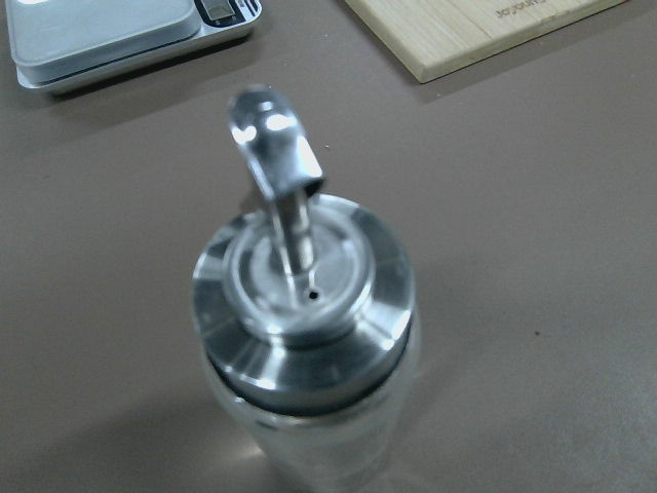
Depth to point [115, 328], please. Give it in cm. 28.2 centimetres
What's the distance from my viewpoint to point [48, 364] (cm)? 27.2 centimetres
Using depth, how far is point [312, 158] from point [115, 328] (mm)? 249 millimetres
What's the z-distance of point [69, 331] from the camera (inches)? 11.1 inches
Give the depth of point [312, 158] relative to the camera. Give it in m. 0.076 metres
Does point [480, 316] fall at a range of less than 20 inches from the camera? Yes
